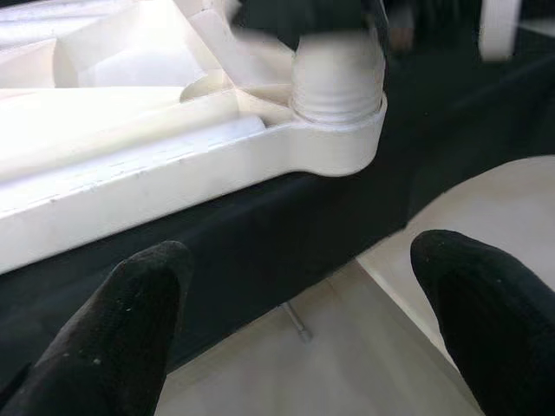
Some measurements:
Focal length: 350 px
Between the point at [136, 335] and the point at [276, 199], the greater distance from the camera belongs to the point at [276, 199].
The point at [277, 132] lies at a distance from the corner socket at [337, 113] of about 3.3 centimeters.
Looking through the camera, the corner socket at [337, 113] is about 18.4 centimeters away.
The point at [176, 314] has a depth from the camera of 8.5 centimeters.
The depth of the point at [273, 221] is 21.7 centimeters.
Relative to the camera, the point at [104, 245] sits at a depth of 19.2 centimeters.
